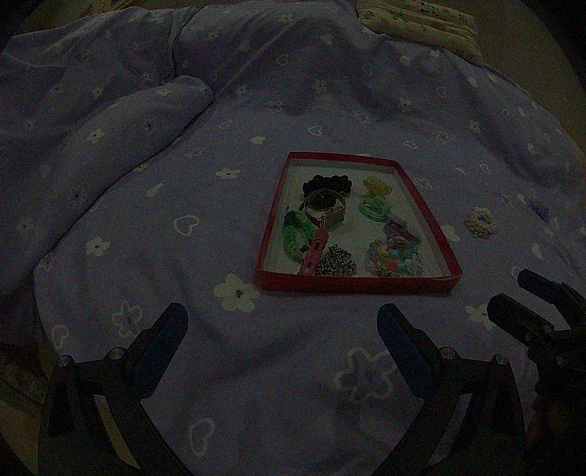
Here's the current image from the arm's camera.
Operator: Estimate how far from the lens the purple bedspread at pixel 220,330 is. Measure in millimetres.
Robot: 171mm
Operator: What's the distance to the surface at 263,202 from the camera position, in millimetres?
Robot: 324mm
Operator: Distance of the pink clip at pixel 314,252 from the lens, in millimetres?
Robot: 230mm
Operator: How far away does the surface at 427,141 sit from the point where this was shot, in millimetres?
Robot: 460mm
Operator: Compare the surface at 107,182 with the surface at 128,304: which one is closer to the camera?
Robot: The surface at 128,304
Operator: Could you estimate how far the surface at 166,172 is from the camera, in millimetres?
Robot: 404mm
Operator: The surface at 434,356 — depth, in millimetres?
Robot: 63mm
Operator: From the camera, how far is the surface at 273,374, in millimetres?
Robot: 140mm
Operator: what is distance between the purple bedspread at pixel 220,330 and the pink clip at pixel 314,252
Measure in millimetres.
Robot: 120mm
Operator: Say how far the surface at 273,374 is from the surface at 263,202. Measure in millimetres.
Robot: 239mm
